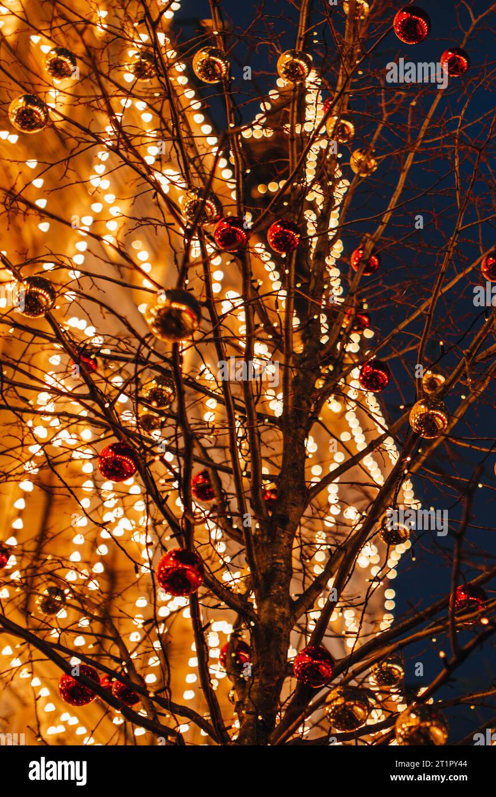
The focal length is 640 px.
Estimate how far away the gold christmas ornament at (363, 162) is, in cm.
323.2
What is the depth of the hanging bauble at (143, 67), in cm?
288.5
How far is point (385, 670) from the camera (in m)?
2.348
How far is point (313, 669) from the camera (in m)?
2.018
